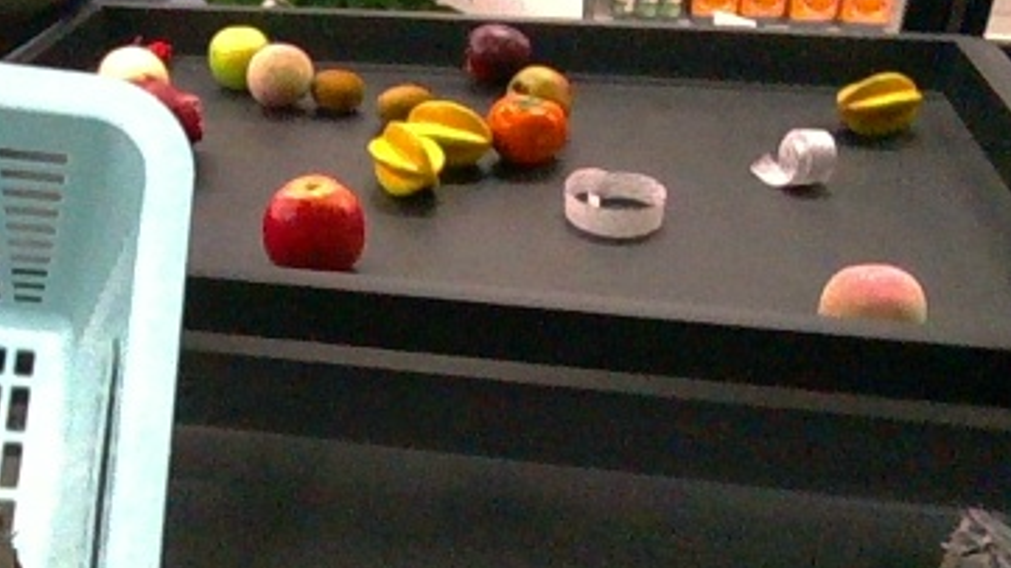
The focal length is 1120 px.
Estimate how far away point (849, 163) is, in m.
1.24
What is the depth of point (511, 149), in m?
1.24
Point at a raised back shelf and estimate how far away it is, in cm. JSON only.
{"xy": [645, 258], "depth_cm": 104.7}
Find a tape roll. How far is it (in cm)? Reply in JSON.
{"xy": [611, 197], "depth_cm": 113.1}
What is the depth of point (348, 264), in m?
1.02
